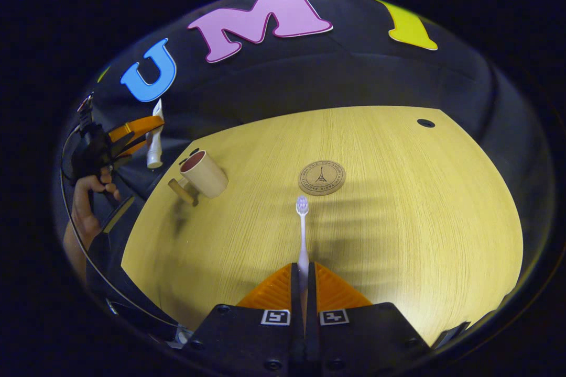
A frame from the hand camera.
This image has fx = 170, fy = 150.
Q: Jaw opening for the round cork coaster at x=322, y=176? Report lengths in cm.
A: 9.1 cm or so.
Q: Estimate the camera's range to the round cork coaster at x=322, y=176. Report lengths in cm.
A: About 32.4 cm from the camera.
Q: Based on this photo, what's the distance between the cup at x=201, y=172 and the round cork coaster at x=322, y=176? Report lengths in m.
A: roughly 0.255 m
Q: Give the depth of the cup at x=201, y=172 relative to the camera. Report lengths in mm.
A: Estimated at 318 mm.
